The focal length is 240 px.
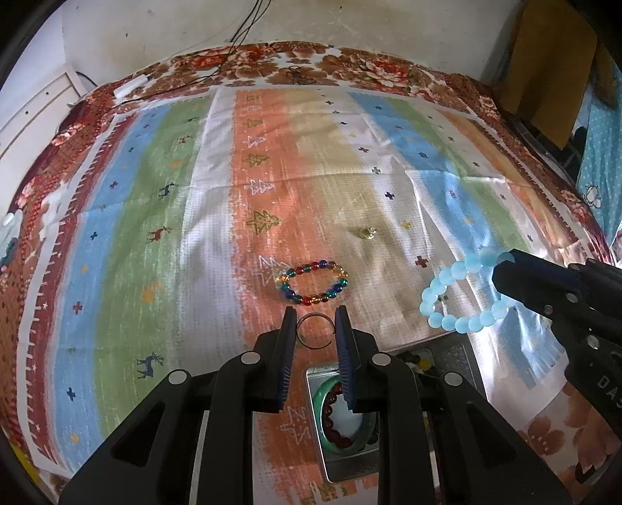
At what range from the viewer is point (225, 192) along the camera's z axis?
1.005 feet

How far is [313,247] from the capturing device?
0.909ft

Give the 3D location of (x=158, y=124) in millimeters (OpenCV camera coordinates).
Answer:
(-362, -305, 402)

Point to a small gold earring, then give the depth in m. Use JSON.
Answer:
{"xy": [367, 232], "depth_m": 0.298}

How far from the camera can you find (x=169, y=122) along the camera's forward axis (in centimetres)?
40.7

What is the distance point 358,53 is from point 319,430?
42.06 inches

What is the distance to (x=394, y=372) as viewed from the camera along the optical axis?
0.07 meters

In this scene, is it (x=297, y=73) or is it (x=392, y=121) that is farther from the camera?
(x=297, y=73)

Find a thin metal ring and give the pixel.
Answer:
(313, 331)

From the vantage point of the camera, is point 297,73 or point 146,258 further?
point 297,73

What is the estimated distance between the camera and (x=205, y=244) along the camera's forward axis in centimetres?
25.8

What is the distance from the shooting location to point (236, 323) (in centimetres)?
21.5

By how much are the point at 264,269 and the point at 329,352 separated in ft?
0.36

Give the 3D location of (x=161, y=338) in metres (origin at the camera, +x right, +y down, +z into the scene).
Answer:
(-0.151, 0.081, 0.191)

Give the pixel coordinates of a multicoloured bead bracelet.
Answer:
[312,281]

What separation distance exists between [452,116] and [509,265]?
2.748ft

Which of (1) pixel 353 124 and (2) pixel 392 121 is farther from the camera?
(2) pixel 392 121

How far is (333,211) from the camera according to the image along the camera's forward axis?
0.31 metres

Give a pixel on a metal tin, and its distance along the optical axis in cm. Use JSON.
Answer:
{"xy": [341, 458], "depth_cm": 15.3}

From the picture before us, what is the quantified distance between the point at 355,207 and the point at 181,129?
0.40 meters

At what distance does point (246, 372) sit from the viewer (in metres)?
0.07
